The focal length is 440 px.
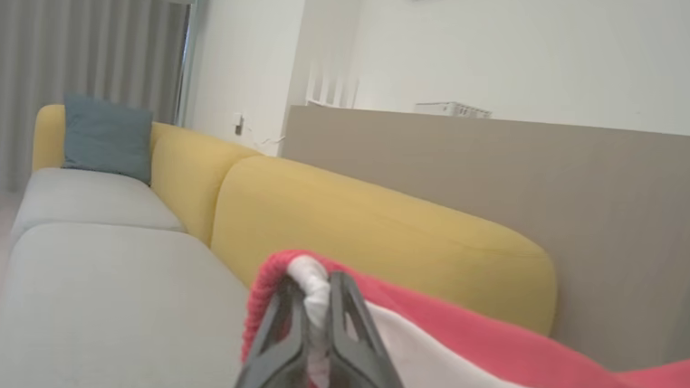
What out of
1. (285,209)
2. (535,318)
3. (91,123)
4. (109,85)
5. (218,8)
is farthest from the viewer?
(109,85)

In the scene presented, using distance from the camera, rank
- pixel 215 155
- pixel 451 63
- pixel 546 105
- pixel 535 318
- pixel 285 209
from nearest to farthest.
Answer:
pixel 535 318 → pixel 285 209 → pixel 546 105 → pixel 451 63 → pixel 215 155

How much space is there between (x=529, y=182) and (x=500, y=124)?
0.157 m

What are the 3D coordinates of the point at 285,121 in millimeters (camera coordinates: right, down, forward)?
(-254, -306, 1922)

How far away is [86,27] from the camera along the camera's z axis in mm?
3119

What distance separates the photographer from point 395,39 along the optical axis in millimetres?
1838

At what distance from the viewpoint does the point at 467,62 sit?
1521 millimetres

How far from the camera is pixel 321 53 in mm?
1955

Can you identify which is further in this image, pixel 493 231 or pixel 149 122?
pixel 149 122

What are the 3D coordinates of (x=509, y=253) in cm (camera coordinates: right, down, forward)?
(26.7, 9.8, 73.3)

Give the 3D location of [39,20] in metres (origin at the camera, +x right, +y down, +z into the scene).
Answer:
(-2.060, -1.181, 2.945)

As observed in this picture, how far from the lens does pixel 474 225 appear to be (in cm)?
78.3

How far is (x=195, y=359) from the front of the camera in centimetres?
68.5

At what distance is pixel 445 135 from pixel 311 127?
2.325ft

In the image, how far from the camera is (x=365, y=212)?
3.002 ft

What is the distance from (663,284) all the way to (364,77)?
1479mm

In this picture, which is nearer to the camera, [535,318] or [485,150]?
[535,318]

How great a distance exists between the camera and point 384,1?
1928 millimetres

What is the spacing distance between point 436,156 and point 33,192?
5.340 ft

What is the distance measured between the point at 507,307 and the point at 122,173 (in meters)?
2.297

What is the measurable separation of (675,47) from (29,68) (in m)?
3.496

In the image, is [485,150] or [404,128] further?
[404,128]

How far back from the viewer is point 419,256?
29.37 inches
